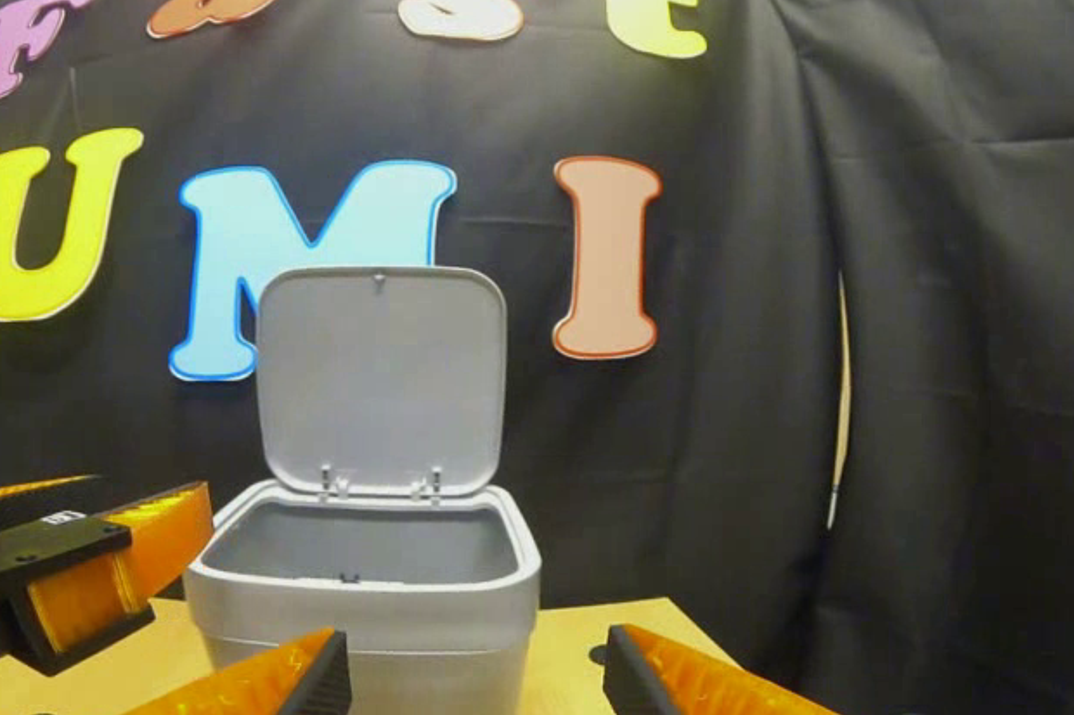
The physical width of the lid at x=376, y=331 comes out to 0.187 m.
